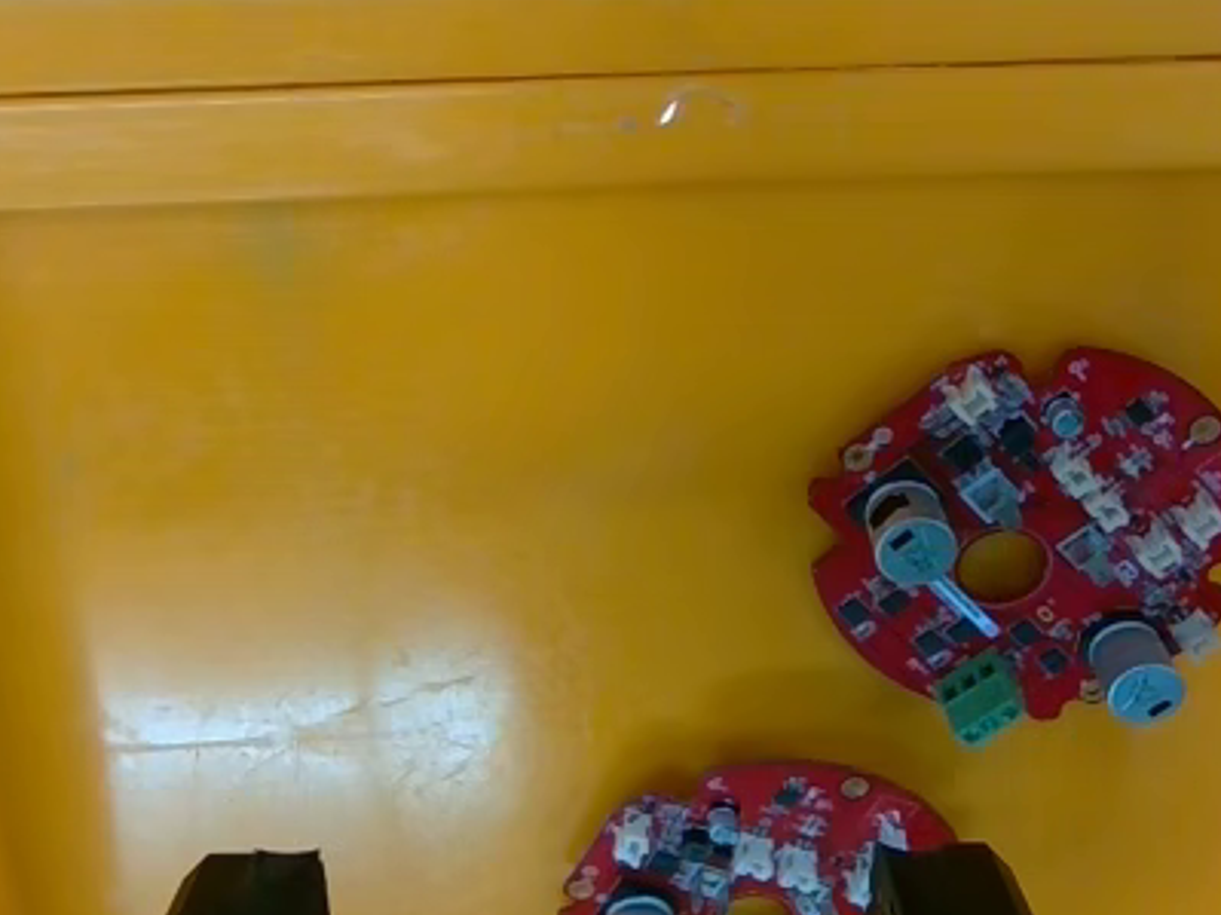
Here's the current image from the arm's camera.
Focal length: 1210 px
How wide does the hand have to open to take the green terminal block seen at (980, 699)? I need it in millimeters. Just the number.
17

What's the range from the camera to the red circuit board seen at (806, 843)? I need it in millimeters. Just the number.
269

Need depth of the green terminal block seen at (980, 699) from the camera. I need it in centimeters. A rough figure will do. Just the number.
26

